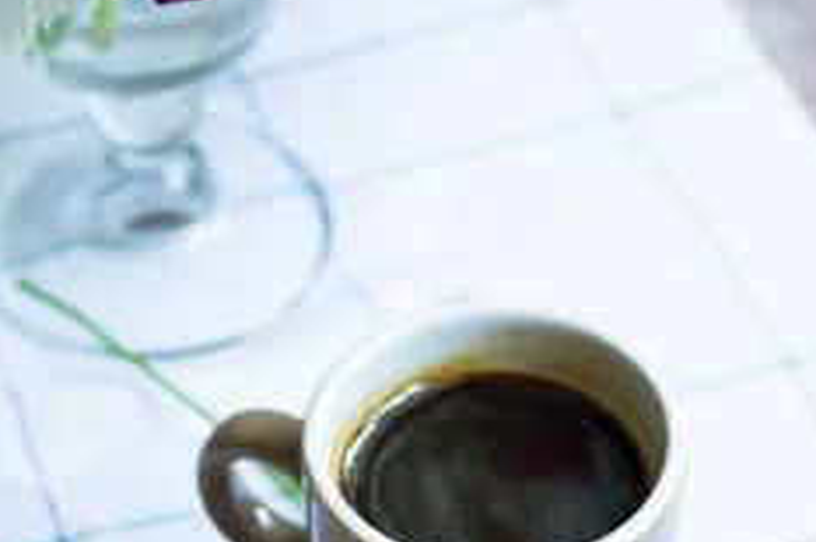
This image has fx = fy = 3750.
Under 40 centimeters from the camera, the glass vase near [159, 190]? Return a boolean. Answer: False
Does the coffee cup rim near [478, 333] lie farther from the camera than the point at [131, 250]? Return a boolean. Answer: False
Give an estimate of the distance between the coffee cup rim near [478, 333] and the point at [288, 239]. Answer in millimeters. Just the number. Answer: 123
